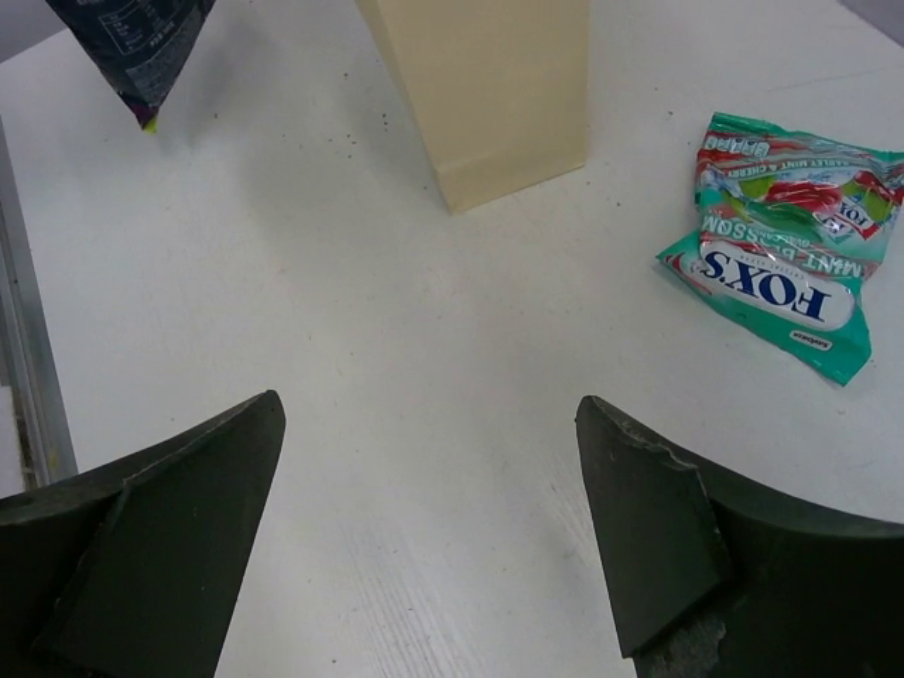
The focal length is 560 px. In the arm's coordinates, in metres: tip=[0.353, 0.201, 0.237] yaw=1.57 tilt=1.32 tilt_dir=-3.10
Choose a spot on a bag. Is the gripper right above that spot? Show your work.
Bag: pixel (490, 71)
Where the gripper would land: (497, 516)
Gap right in the picture ≈ 0.015 m
Gap up in the picture ≈ 0.232 m
Picture right, in the arm's axes = (cos(yaw), sin(yaw)) = (cos(1.57), sin(1.57)) = (0.001, 1.000)
Picture up, in the arm's axes = (-sin(yaw), cos(yaw)) = (-1.000, 0.001)
Move = gap right × picture right + gap up × picture up = 0.015 × (0.001, 1.000) + 0.232 × (-1.000, 0.001) = (-0.232, 0.015) m
Target = tip + move = (0.353, 0.201) + (-0.232, 0.015) = (0.121, 0.216) m
Length of the move = √((-0.232)² + 0.015²) = 0.232 m
Lined up (within 0.02 m)? 0.232 ≥ 0.02, so no
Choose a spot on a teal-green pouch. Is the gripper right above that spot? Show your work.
Teal-green pouch: pixel (798, 208)
Where the gripper would land: (497, 516)
Gap right in the picture ≈ 0.208 m
Gap up in the picture ≈ 0.187 m
Picture right, in the arm's axes = (cos(yaw), sin(yaw)) = (cos(1.57), sin(1.57)) = (0.001, 1.000)
Picture up, in the arm's axes = (-sin(yaw), cos(yaw)) = (-1.000, 0.001)
Move = gap right × picture right + gap up × picture up = 0.208 × (0.001, 1.000) + 0.187 × (-1.000, 0.001) = (-0.187, 0.208) m
Target = tip + move = (0.353, 0.201) + (-0.187, 0.208) = (0.166, 0.409) m
Length of the move = √((-0.187)² + 0.208²) = 0.280 m
Lined up (within 0.02 m)? 0.280 ≥ 0.02, so no
